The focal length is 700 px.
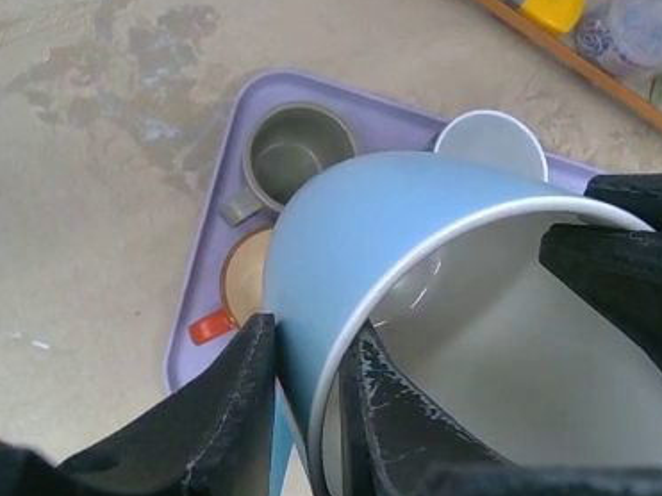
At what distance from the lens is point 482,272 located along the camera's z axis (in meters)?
0.21

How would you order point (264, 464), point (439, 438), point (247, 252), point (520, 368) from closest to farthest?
1. point (439, 438)
2. point (264, 464)
3. point (520, 368)
4. point (247, 252)

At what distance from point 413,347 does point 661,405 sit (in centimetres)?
7.4

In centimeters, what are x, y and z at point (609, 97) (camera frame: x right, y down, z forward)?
(20.9, -11.3, 50.7)

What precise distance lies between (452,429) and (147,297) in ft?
1.12

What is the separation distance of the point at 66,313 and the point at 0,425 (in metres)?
0.07

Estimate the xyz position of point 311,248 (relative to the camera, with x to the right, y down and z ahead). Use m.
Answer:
(-0.004, 0.000, 0.155)

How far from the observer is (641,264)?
119 mm

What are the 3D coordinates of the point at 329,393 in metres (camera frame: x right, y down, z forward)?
(0.000, 0.024, 0.118)

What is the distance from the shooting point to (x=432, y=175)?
0.16 meters

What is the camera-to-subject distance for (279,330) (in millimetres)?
144

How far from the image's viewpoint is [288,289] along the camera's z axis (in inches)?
6.00

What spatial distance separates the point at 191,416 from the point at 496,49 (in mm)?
452

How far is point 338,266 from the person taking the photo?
0.13m

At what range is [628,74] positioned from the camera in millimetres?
487

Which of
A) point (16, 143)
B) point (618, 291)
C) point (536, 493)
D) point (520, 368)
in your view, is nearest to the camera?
point (536, 493)

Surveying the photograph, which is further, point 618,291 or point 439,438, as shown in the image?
point 618,291

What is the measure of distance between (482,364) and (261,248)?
19.1 centimetres

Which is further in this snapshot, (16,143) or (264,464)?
(16,143)

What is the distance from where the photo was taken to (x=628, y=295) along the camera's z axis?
12.9 centimetres

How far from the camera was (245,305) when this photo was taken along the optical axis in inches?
14.34

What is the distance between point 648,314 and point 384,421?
0.219ft

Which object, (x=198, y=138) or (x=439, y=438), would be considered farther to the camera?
(x=198, y=138)
